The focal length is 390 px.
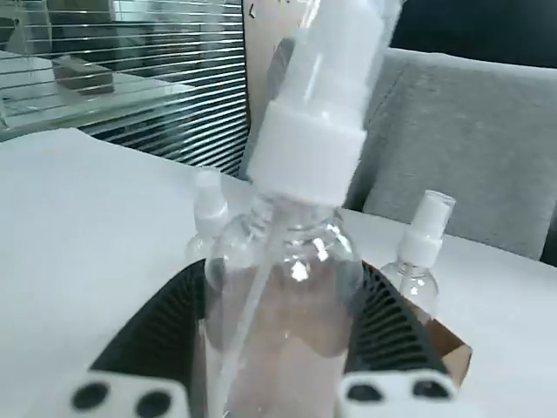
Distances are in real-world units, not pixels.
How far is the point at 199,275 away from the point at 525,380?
1.048 feet

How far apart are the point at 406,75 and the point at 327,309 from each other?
382mm

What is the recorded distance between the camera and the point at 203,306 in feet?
0.363

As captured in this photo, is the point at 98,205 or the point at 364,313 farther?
the point at 98,205

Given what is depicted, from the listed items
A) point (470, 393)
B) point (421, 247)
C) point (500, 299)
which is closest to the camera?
point (421, 247)

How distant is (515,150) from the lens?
0.418m

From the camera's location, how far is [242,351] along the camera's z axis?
10.4 centimetres

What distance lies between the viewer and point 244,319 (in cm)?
10.2

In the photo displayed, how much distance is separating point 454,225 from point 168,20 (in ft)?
3.232

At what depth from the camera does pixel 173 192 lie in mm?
584

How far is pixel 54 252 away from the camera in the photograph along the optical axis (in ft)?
1.411

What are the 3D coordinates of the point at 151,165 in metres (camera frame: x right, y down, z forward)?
(-0.231, -0.076, 0.672)

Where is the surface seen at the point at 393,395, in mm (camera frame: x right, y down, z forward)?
(20, 34, 72)

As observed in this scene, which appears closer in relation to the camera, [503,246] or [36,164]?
[503,246]

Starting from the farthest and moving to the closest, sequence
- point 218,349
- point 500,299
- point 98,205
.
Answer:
point 98,205
point 500,299
point 218,349

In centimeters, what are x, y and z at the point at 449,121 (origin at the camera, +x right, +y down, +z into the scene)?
(17.7, -9.6, 42.8)

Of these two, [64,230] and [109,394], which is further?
[64,230]

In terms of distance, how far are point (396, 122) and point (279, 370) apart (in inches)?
15.64

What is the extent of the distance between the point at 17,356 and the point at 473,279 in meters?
0.438

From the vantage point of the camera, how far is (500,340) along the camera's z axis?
0.356 m

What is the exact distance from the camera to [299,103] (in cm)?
8.5

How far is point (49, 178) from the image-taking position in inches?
23.66

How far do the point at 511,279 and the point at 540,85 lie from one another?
0.676ft
